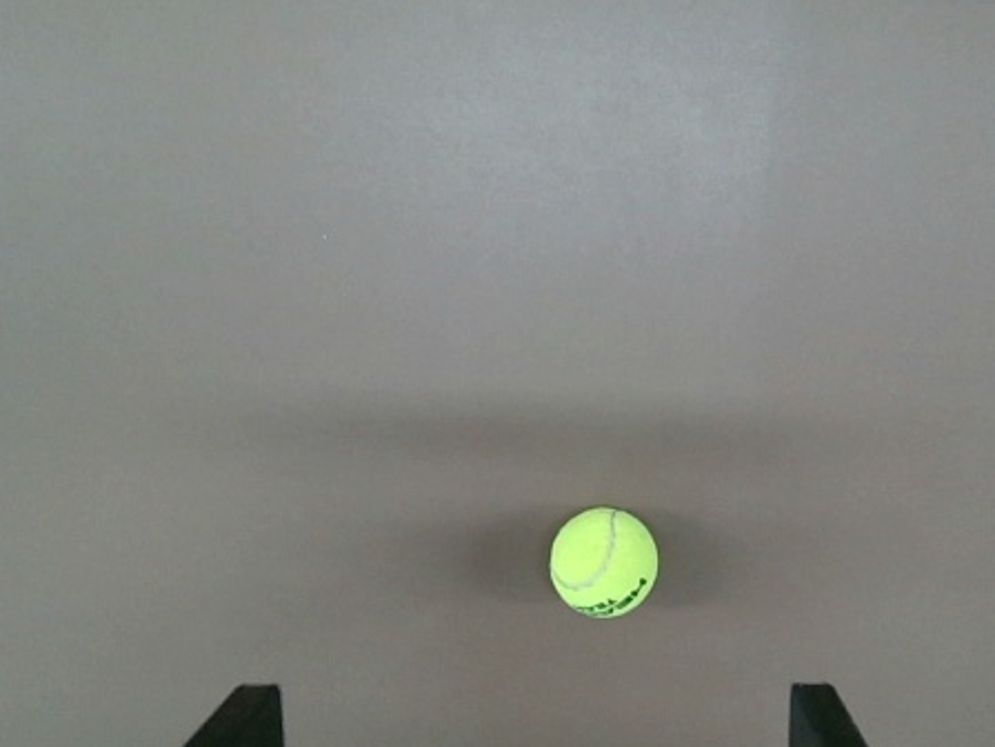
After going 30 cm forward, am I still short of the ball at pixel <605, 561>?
yep

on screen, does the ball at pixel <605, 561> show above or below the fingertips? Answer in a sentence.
In the 2D image, the ball at pixel <605, 561> is above the fingertips.

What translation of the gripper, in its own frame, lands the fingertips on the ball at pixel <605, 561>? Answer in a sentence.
Using the gripper's own axes, the move from the fingertips to the ball at pixel <605, 561> is 1.7 cm right, 8.7 cm down and 37.1 cm forward.

